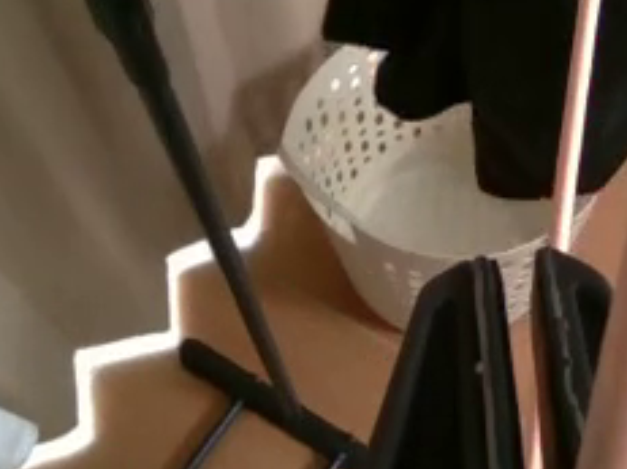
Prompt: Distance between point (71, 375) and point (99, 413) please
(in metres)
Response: Around 0.073 metres.

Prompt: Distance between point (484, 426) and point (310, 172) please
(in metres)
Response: Around 1.086 metres.

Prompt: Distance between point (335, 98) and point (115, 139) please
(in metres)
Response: Around 0.297 metres.

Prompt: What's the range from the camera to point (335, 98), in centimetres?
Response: Point (335, 98) sits about 119.6 centimetres away.

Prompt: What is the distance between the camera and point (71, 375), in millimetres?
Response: The camera is 1198 millimetres from point (71, 375).

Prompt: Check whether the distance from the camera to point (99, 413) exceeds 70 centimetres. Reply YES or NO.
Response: YES

